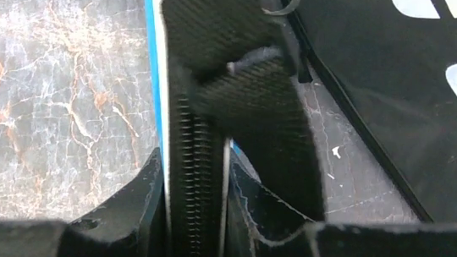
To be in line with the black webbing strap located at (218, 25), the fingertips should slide 0.5 cm right.
